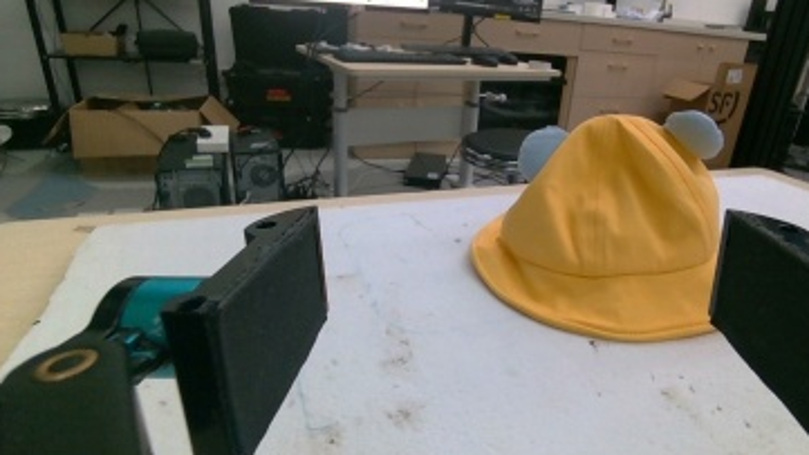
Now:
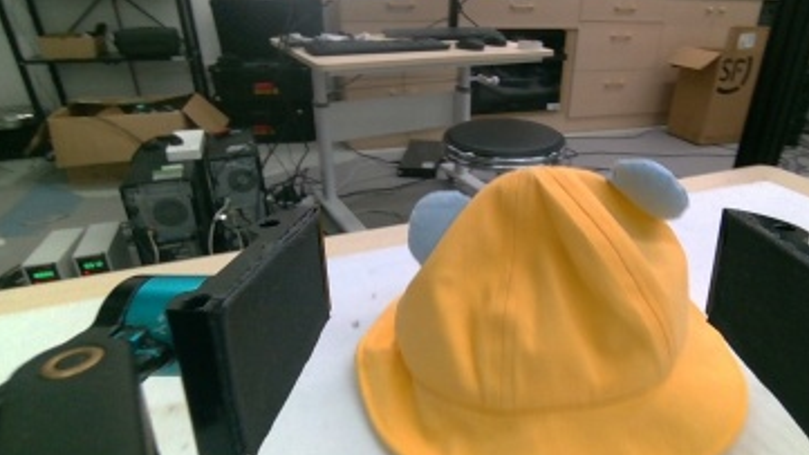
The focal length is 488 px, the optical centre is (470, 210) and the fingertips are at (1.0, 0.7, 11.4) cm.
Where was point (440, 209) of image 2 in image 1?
[547, 139]
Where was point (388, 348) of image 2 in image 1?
[495, 246]
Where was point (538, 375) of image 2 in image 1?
[622, 251]
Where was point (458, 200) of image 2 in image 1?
[560, 134]
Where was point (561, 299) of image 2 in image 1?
[635, 201]
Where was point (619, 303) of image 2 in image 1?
[679, 202]
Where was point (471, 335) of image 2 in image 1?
[571, 225]
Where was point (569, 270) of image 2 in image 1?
[640, 182]
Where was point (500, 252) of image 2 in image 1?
[589, 171]
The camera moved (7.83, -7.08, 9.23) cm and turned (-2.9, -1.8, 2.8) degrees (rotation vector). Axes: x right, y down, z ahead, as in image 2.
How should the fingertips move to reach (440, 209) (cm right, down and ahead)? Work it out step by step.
In image 1: (547, 139)
Lens distortion: small
With the camera's turn undone = (547, 139) rotated by (2.9, 1.8, -2.8) degrees = (559, 109)
Shift in x = 559 - 440 = 119 px
Pixels from centre = 559 - 470 = 89 px
Depth = (focal length * move right - pixels from centre * move ahead) / shift = (488 * 7.83 - 89 * 9.23) / 119 = (3821.04 - 821.47) / 119 = 2999.57 / 119 = 25.2 cm
Right of the camera = (x - centre x) * depth / focal length = (440 - 470) * 25.2 / 488 = -1.5 cm
Down from the camera = (y - centre y) * depth / focal length = (209 - 210) * 25.2 / 488 = -0.1 cm
From the fingertips = (right, down, depth) - fingertips = (-1.5, -0.1, 25.2) - (1.0, 0.7, 11.4) = (-2.5, -0.8, 13.8) cm
Between the fingers? no
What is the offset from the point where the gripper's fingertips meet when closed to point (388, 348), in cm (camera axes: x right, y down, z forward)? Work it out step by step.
In image 1: (495, 246)
Lens distortion: small
With the camera's turn undone = (495, 246) rotated by (2.9, 1.8, -2.8) degrees = (511, 220)
Shift in y = 220 - 348 = -128 px
Pixels from centre = 220 - 210 = 10 px
Depth = (focal length * move down - pixels from centre * move ahead) / shift = (488 * (-7.08) - 10 * 9.23) / (-128) = (-3455.04 - 92.3) / (-128) = -3547.34 / (-128) = 27.7 cm
Right of the camera = (x - centre x) * depth / focal length = (388 - 470) * 27.7 / 488 = -4.7 cm
Down from the camera = (y - centre y) * depth / focal length = (348 - 210) * 27.7 / 488 = 7.8 cm
From the fingertips = (right, down, depth) - fingertips = (-4.7, 7.8, 27.7) - (1.0, 0.7, 11.4) = (-5.7, 7.1, 16.3) cm
Between the fingers? no
